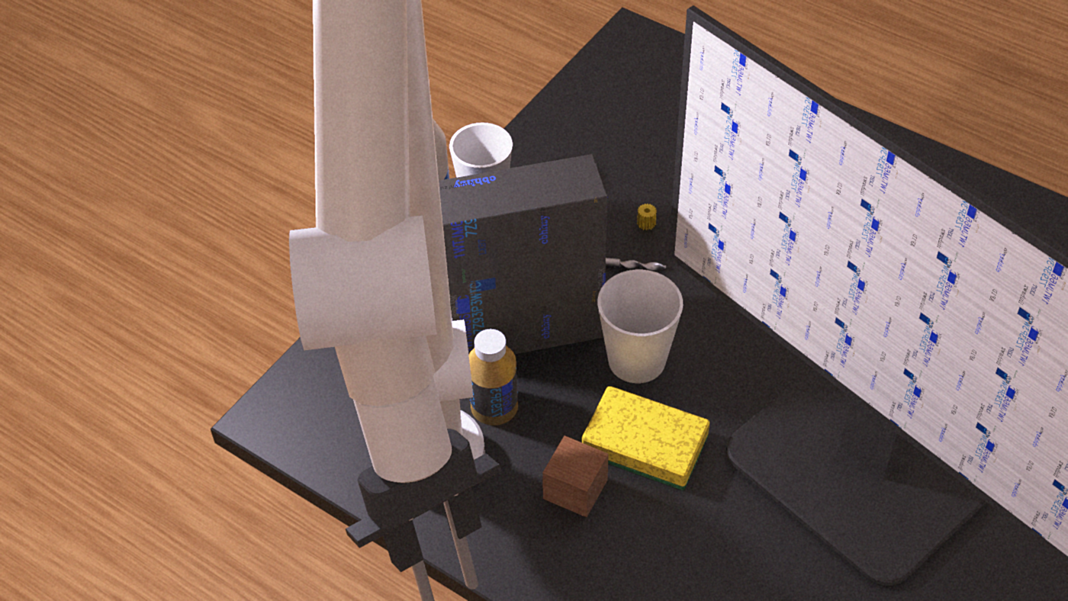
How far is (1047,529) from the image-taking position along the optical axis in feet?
4.314

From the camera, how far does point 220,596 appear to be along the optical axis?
6.921 feet

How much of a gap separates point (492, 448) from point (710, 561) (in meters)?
0.246

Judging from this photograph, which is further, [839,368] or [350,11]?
[839,368]

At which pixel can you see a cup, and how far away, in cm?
(638, 313), 158.9 cm

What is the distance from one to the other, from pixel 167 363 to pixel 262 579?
420 millimetres

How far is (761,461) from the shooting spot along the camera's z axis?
150.5 cm

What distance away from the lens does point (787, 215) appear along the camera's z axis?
135.1 centimetres

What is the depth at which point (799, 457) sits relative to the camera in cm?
150.8

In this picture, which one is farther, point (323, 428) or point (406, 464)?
point (323, 428)

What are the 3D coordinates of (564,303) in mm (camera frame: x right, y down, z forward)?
(31, 4, 1559)

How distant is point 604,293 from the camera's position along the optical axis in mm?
1539

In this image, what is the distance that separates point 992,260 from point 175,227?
5.453 feet

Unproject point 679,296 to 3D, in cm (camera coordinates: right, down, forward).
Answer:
(14.5, -0.4, 152.8)

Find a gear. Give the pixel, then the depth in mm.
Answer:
(646,216), 1696 mm

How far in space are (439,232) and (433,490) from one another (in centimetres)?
31.0

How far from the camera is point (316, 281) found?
0.870 metres

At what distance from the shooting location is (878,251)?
1.280 metres

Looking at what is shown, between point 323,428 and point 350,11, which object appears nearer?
point 350,11
